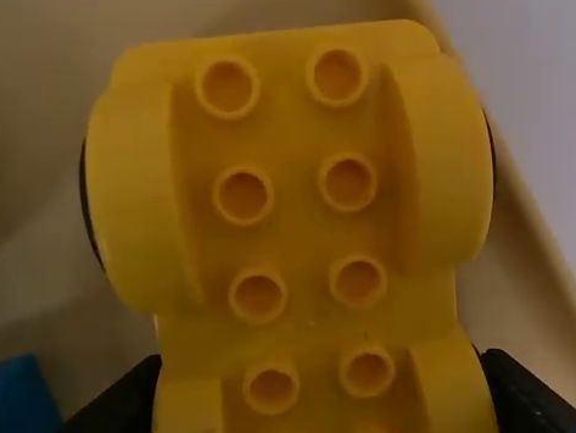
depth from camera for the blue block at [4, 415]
~3in
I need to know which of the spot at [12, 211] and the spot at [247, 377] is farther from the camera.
the spot at [12, 211]
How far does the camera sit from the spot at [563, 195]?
~4in
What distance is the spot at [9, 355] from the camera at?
~4in
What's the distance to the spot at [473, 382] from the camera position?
~3in
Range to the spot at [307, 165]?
~3in
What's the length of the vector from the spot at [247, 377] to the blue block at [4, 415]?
~2in
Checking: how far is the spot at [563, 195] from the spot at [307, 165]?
~3in
